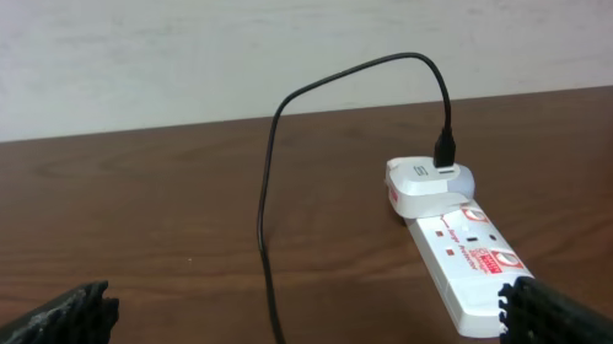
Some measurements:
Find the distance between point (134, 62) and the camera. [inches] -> About 22.2 in
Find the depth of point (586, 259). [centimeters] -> About 31.5 cm
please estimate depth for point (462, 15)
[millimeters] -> About 569 mm
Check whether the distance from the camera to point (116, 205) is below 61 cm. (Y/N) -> Y
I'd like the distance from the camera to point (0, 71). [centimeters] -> About 55.3 cm
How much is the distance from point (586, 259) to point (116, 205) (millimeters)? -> About 455 mm
